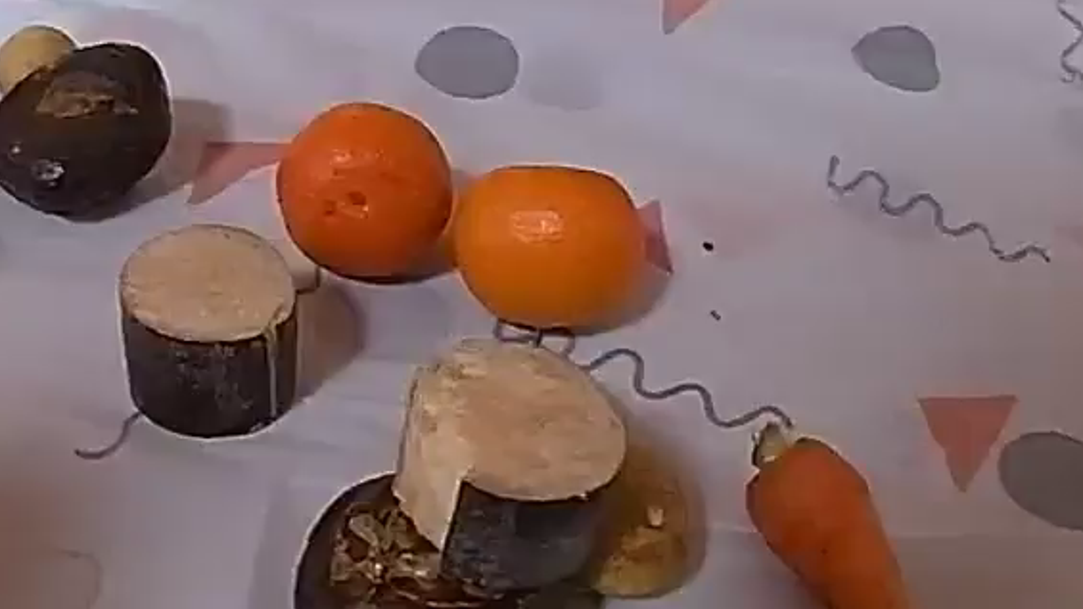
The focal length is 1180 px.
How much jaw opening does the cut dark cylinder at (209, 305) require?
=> 3.4 centimeters.
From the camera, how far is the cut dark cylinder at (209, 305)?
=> 22.4 centimeters.
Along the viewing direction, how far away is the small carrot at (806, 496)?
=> 20.5 centimeters.
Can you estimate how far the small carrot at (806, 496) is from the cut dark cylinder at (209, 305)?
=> 11.7 centimeters.
